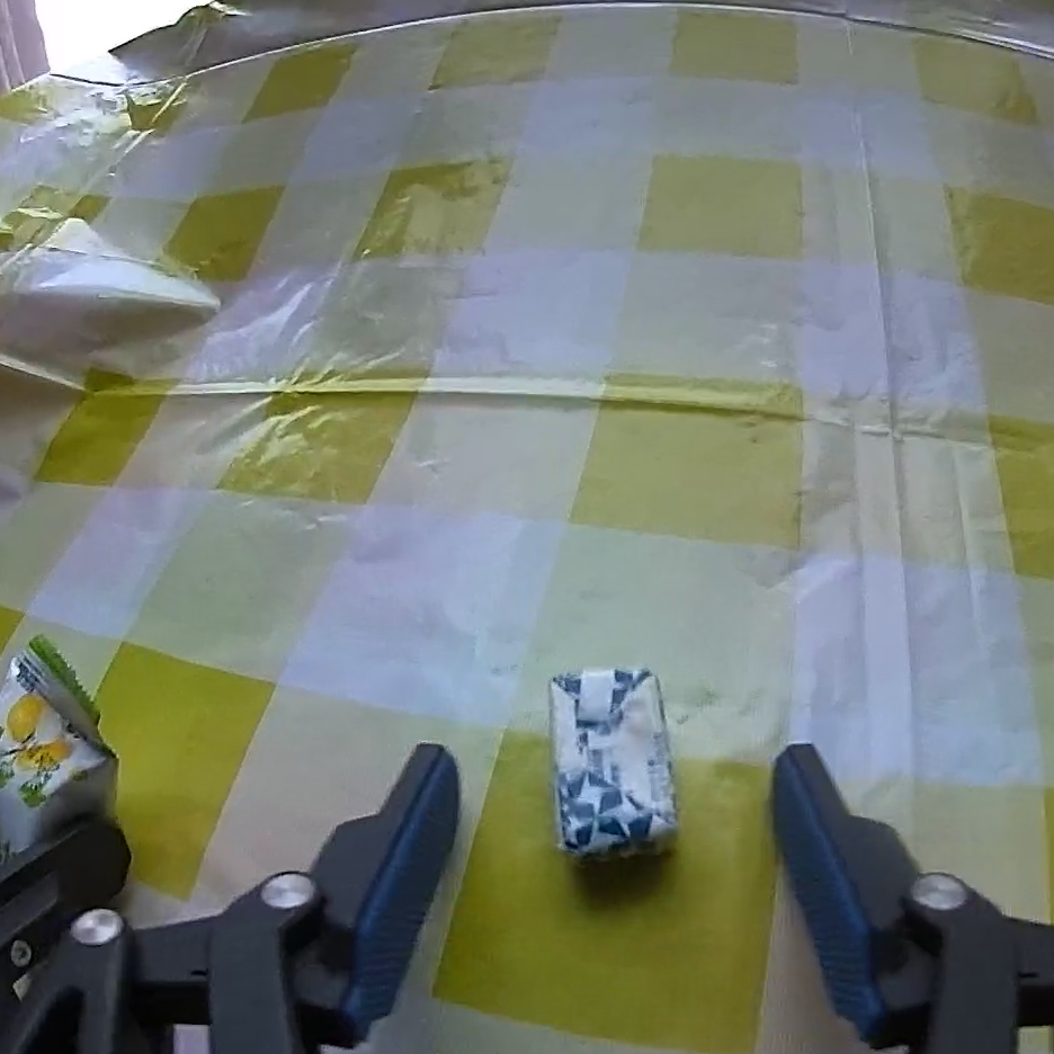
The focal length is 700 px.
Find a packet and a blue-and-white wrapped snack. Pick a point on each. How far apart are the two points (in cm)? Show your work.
Packet: at (38, 748), depth ≈ 10.3 cm
Blue-and-white wrapped snack: at (613, 765), depth ≈ 11.5 cm
Difference across the image ≈ 11.8 cm
Depth difference = 11.5 - 10.3 = 1.2 cm
Straight-line distance = sqrt(difference across the image^2 + depth difference^2) = sqrt(11.8^2 + 1.2^2) = 11.9 cm
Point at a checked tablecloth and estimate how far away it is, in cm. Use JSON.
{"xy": [720, 466], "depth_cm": 17.3}
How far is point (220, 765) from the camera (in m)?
0.131
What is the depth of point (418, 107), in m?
0.253
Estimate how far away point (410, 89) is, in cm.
25.7
